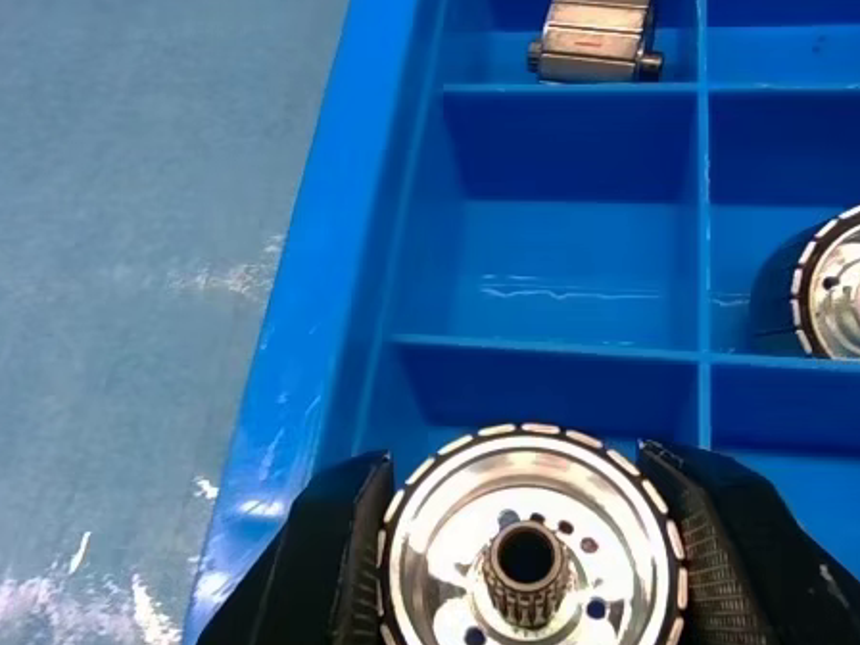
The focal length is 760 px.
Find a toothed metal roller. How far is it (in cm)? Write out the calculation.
Position in the image: (534, 574)
Edge pixels: (381, 582), (686, 582)
Size in pixels = 686 - 381 = 305 px
Real size ~ 3.6 cm
Distance = focal length * real size / size in pixels = 760 * 3.6 / 305 = 9.0 cm
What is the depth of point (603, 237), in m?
0.174
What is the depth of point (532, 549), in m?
0.088
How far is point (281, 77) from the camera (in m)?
0.223
